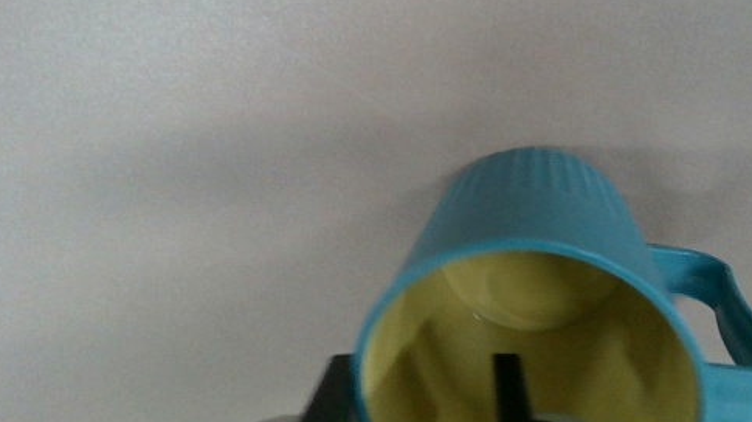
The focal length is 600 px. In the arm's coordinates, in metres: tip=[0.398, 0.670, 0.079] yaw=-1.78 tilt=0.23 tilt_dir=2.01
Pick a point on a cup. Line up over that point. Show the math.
Cup: pixel (538, 321)
Spot straight below the gripper: (443, 339)
Offset right in the picture ~ 0.028 m
Offset up in the picture ~ -0.009 m (measured parallel to the ground, though from here the point appears above the landing spot)
Picture right, in the arm's axes = (cos(yaw), sin(yaw)) = (cos(-1.78), sin(-1.78)) = (-0.208, -0.978)
Picture up, in the arm's axes = (-sin(yaw), cos(yaw)) = (0.978, -0.208)
Move = offset right * picture right + offset up * picture up = 0.028 * (-0.208, -0.978) + (-0.009) * (0.978, -0.208) = (-0.015, -0.026) m
New position = tip + move = (0.398, 0.670) + (-0.015, -0.026) = (0.383, 0.644) m
Distance to move = sqrt((-0.015)**2 + (-0.026)**2) = 0.030 m
Lined up before moving (within 0.02 m)? 0.030 >= 0.02, so no
